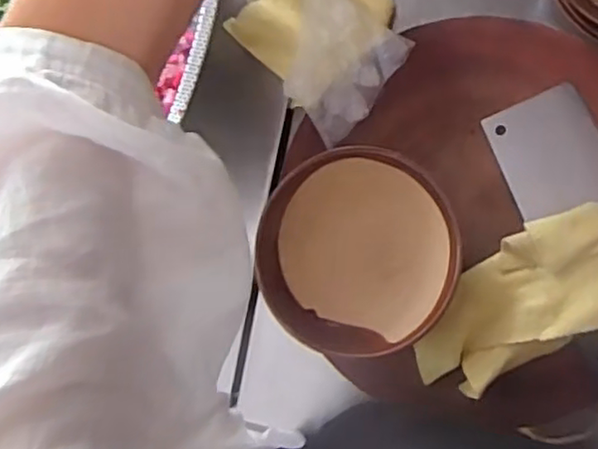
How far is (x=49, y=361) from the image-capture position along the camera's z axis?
0.716ft

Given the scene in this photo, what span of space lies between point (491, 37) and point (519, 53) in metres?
0.031

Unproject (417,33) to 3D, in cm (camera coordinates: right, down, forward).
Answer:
(11.6, -18.8, 62.6)

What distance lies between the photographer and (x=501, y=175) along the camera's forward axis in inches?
23.74

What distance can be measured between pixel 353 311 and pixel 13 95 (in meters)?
0.416

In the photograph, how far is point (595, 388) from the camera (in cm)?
56.3

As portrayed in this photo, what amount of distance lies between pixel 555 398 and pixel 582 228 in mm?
168

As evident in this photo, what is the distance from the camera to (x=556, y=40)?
23.35 inches

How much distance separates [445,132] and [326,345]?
233mm

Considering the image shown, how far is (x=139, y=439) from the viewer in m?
0.251

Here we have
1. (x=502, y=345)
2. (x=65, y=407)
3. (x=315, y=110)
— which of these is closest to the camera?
(x=65, y=407)

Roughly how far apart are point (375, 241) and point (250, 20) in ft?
0.930

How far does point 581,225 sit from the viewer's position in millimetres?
545

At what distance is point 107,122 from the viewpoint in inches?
10.87

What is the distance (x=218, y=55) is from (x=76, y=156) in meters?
0.472

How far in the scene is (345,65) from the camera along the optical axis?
64.8cm

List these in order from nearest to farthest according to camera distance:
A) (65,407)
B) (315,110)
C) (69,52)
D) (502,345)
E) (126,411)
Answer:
(65,407)
(126,411)
(69,52)
(502,345)
(315,110)

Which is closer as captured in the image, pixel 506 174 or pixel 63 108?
pixel 63 108

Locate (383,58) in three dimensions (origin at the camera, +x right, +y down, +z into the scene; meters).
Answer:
(0.084, -0.163, 0.631)

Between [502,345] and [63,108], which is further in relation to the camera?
[502,345]

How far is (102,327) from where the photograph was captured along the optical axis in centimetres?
23.8

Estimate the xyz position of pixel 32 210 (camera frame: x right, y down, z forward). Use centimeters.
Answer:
(-9.5, -0.5, 25.1)

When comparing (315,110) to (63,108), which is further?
(315,110)
